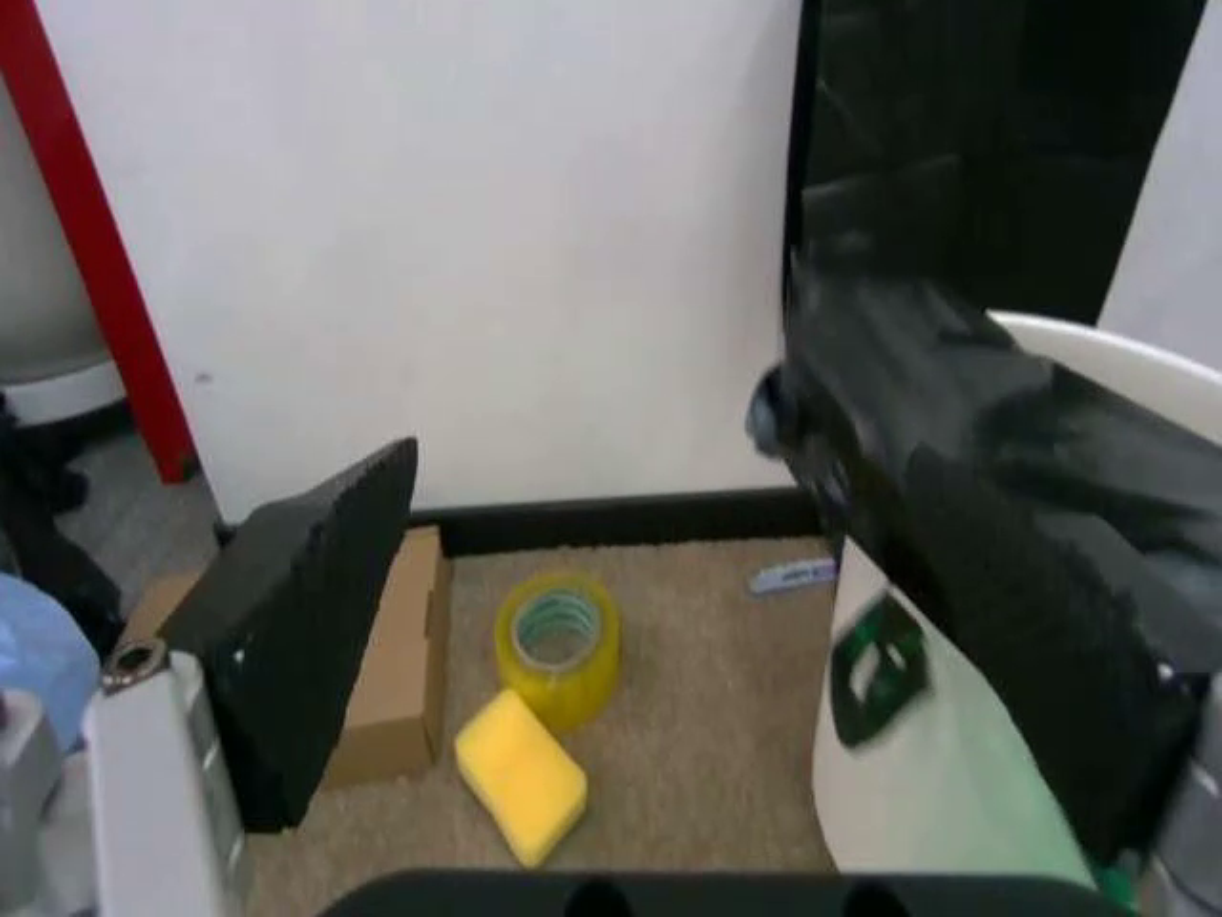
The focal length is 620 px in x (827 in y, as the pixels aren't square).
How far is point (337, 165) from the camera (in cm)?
54.2
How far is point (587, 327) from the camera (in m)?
0.622
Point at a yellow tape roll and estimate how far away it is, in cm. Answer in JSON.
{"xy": [558, 621], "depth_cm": 63.9}
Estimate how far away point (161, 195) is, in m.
0.549
